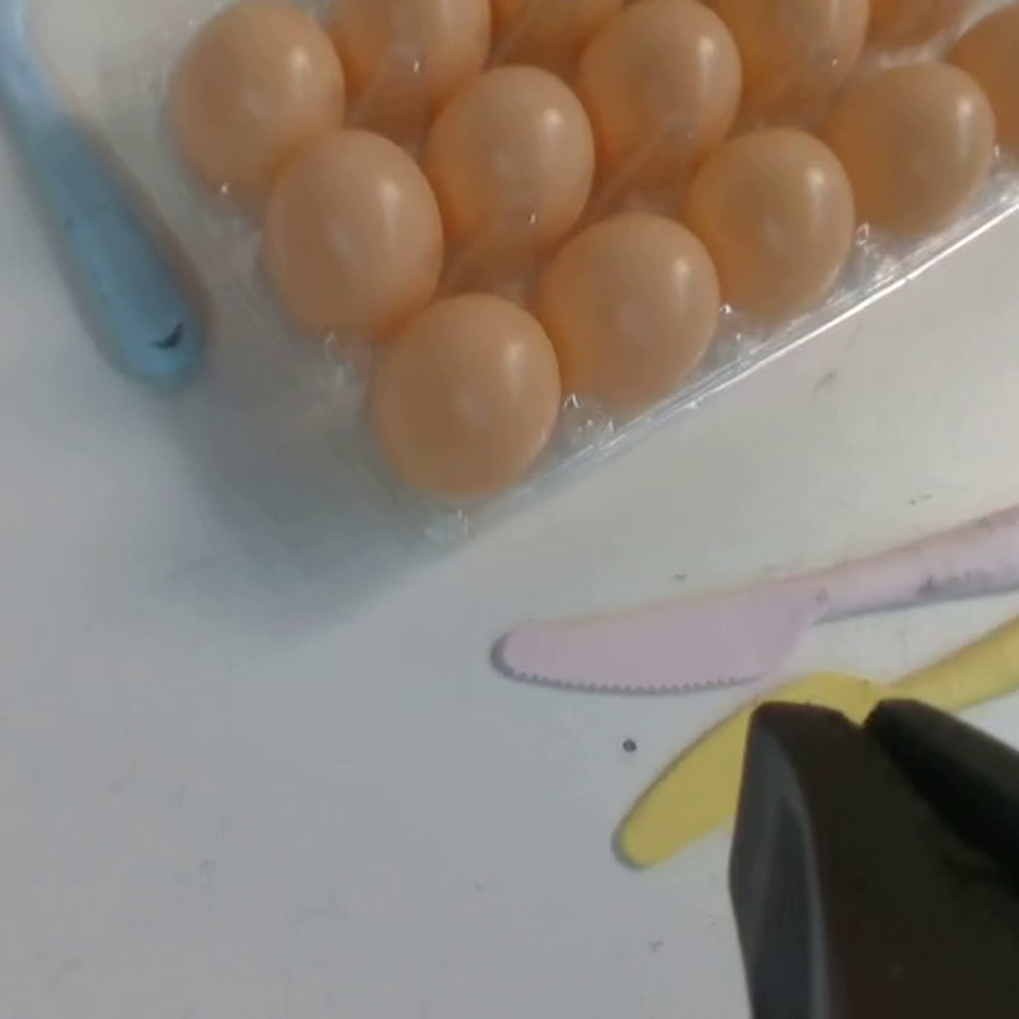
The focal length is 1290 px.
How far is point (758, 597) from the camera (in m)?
0.34
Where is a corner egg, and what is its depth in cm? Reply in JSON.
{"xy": [465, 393], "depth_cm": 28.3}
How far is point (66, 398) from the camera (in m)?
0.34
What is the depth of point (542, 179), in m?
0.31
